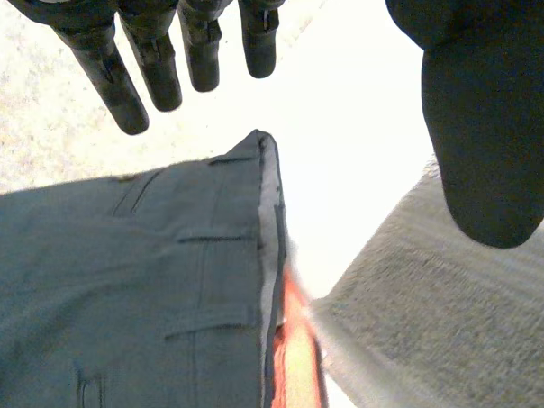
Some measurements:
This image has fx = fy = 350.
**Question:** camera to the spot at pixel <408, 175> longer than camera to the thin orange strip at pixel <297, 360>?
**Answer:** Yep

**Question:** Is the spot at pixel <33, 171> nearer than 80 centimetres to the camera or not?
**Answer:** Yep

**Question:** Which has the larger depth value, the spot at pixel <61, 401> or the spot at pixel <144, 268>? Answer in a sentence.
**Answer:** The spot at pixel <144, 268> sits farther back.

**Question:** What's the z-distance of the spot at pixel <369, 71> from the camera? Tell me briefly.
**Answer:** 32.0 centimetres or so.

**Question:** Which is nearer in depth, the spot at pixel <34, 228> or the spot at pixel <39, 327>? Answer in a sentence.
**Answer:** The spot at pixel <39, 327> is closer.

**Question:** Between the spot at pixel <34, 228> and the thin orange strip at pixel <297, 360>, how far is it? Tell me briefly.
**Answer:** ~20.1 centimetres

